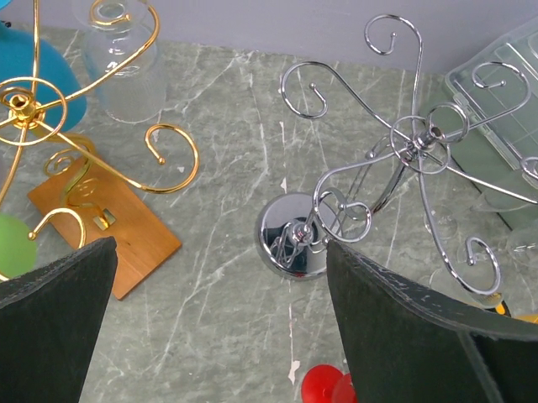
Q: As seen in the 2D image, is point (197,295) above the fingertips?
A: no
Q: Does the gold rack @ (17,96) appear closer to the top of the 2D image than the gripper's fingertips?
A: yes
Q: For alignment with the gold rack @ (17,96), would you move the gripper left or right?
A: left
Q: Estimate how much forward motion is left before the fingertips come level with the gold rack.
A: about 135 millimetres
